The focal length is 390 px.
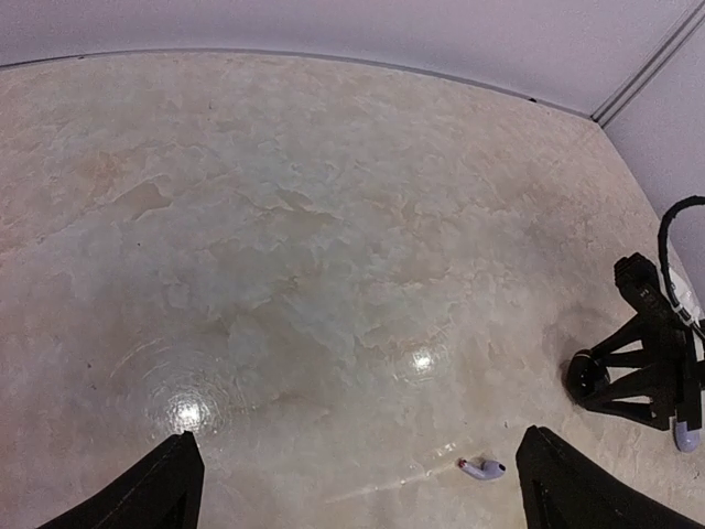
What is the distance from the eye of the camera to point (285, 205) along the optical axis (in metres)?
0.283

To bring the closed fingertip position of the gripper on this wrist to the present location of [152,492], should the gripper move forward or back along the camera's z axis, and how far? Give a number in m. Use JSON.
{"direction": "back", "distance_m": 0.026}

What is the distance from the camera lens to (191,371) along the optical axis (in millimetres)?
205

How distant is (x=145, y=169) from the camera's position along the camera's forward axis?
0.256 meters

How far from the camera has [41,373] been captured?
0.554 ft

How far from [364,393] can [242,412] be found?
0.076 m

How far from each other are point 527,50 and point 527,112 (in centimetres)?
10.5

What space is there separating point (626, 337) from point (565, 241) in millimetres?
150

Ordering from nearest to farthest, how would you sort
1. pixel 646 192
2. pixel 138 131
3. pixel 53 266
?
pixel 53 266
pixel 138 131
pixel 646 192

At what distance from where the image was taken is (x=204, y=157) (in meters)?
0.279

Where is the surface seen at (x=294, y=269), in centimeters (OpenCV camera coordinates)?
(-4.0, 0.3, 26.0)

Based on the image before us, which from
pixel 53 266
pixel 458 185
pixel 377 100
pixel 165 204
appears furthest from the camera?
pixel 377 100

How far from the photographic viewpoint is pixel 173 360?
20.4 cm

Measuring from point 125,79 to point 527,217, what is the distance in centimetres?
42.3

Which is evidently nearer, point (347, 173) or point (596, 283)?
point (347, 173)

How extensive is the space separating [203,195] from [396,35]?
337 mm

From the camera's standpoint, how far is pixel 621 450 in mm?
281

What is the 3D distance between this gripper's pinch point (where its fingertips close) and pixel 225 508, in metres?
0.134

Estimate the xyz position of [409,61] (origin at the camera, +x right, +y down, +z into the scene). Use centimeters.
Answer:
(7.5, -27.8, 47.8)

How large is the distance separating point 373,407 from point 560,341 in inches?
7.63

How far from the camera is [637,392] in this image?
0.221 meters

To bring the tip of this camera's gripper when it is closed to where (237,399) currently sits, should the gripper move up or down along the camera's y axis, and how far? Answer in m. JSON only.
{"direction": "down", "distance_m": 0.026}

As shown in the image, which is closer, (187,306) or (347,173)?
(187,306)

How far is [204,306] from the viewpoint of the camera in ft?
0.741

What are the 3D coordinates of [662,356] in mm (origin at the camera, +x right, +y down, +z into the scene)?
(225, 66, 216)

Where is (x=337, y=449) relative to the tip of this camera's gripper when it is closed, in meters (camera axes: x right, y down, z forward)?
(-0.011, 0.057, 0.118)
